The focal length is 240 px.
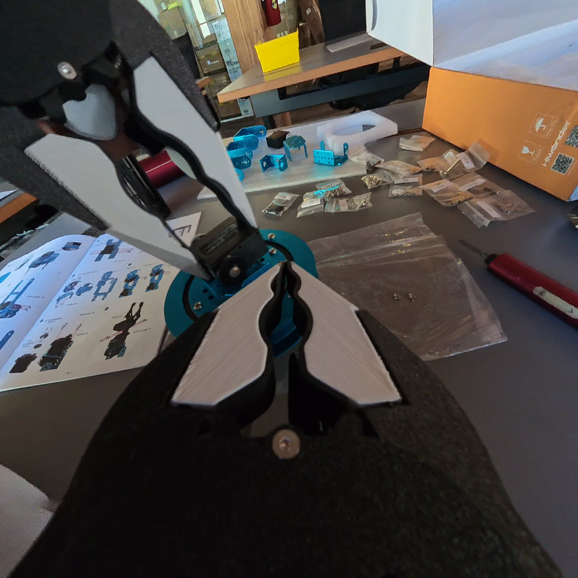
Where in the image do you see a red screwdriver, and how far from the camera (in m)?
(531, 284), 0.191 m

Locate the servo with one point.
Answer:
(231,244)

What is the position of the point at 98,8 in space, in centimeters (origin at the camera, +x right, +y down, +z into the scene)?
(-8.0, -11.7, 10.2)

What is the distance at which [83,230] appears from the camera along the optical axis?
0.499 meters

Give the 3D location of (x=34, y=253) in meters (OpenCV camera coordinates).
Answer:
(-0.465, -0.064, 0.443)

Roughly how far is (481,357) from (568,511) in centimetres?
8.4

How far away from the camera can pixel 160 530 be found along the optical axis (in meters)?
0.040

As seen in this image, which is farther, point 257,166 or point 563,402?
point 257,166

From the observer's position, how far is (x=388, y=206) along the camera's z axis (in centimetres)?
32.0

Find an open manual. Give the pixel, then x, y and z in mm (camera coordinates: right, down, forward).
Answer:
[78, 297], at (-301, 12, 346)

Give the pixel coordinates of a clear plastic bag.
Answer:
(406, 281)

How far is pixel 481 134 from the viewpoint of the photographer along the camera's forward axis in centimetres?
32.4

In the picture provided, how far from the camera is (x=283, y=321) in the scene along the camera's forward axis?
15.6 cm

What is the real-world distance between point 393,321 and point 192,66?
271.1cm

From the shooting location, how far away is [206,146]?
0.458 feet

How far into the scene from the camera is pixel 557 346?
17.3cm

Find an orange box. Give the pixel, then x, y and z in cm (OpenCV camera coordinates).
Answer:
(500, 125), at (25.7, -20.0, 29.5)

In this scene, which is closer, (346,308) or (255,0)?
(346,308)

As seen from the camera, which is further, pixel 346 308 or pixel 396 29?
pixel 396 29

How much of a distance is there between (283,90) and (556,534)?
152.9 cm

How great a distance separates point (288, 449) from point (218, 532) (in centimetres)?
1.8

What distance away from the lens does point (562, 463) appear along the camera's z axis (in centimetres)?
13.6
